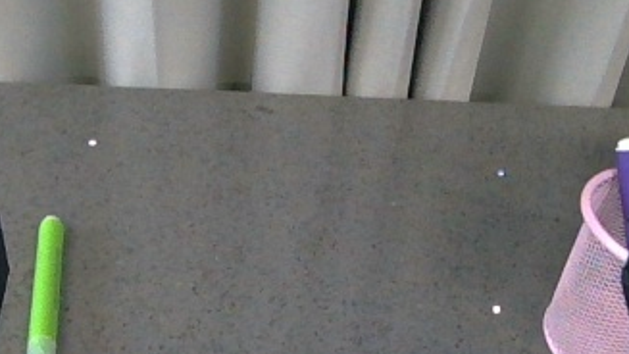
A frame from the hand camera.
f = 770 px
Input: my fingertips and the green marker: how far apart?
1) 19.9 cm 2) 37.8 cm
Output: 2) 37.8 cm
